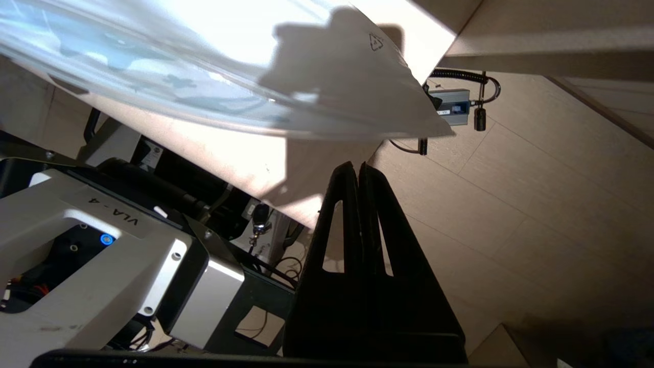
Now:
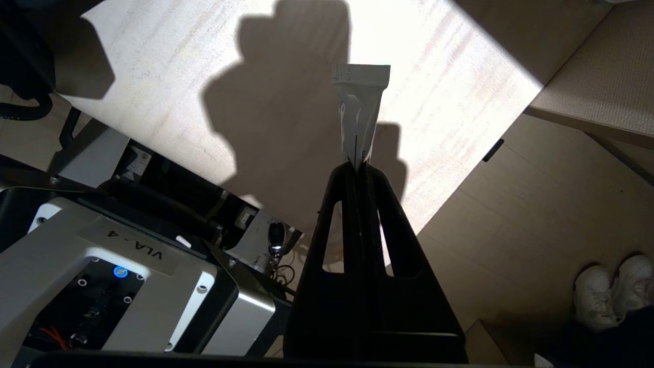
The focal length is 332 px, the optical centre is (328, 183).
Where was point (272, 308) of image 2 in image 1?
[241, 277]
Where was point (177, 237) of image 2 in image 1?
[154, 207]
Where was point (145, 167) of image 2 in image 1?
[157, 161]
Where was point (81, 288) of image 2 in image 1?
[74, 254]
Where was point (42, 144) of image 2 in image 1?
[76, 144]
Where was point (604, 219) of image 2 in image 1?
[641, 216]
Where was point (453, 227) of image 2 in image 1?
[469, 223]
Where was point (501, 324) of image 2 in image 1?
[527, 329]
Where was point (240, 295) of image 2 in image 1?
[210, 263]
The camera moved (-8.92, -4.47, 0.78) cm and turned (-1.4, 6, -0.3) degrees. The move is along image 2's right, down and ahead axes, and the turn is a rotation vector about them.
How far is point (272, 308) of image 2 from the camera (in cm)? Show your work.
In image 1: (241, 277)
Lens distortion: small
With the camera's turn undone = (241, 277) rotated by (1.4, -6, 0.3) degrees = (203, 271)
Parallax in x = 203 - 272 = -69 px
Pixels from centre = 203 - 328 = -125 px
Depth = (focal length * move right - pixels from centre * move ahead) / parallax = (332 * (-8.92) - (-125) * 0.78) / (-69) = (-2961.44 - (-97.5)) / (-69) = -2863.94 / (-69) = 41.5 cm
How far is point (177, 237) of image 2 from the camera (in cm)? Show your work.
In image 1: (154, 207)
Lens distortion: small
With the camera's turn undone = (154, 207) rotated by (1.4, -6, 0.3) degrees = (107, 199)
Parallax in x = 107 - 177 = -70 px
Pixels from centre = 107 - 328 = -221 px
Depth = (focal length * move right - pixels from centre * move ahead) / parallax = (332 * (-8.92) - (-221) * 0.78) / (-70) = (-2961.44 - (-172.38)) / (-70) = -2789.06 / (-70) = 39.8 cm
